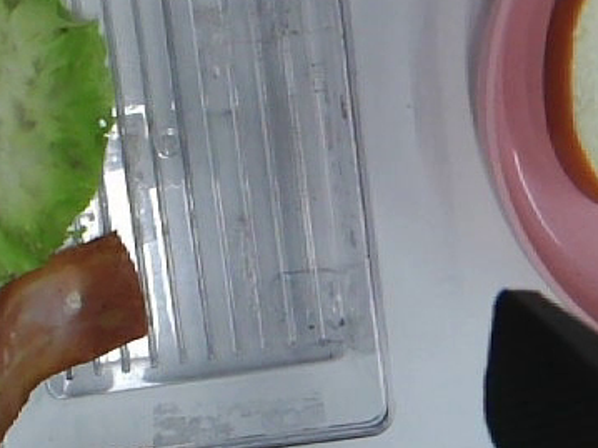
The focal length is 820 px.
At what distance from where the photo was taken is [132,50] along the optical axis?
0.30m

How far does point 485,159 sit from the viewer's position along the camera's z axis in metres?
0.32

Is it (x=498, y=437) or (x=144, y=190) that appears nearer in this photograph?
(x=498, y=437)

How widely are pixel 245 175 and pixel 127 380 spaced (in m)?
0.09

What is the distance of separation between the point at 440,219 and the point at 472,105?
1.79 inches

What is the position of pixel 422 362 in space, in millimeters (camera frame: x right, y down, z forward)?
(48, 54, 336)

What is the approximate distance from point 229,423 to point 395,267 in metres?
0.09

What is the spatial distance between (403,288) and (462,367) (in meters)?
0.04

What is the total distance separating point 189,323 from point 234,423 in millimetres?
47

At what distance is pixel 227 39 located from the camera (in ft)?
1.00

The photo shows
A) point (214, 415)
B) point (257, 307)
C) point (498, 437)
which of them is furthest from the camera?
point (257, 307)

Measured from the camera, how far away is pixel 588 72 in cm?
29.6

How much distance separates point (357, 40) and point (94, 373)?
0.538 feet

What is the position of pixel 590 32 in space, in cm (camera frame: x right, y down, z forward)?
(10.2, -6.8, 29.4)

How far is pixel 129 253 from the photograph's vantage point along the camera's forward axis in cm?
31.3

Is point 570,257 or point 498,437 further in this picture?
point 570,257

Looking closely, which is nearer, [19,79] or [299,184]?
[19,79]

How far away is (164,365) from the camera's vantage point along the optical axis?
1.066ft

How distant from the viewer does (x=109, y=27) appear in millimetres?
298

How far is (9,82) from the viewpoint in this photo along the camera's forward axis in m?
0.27

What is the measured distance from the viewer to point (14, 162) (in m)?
0.27

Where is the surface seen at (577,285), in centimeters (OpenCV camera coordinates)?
(10.4, 2.2, 32.5)

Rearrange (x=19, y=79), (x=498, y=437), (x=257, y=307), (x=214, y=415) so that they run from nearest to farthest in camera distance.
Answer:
1. (x=498, y=437)
2. (x=19, y=79)
3. (x=214, y=415)
4. (x=257, y=307)
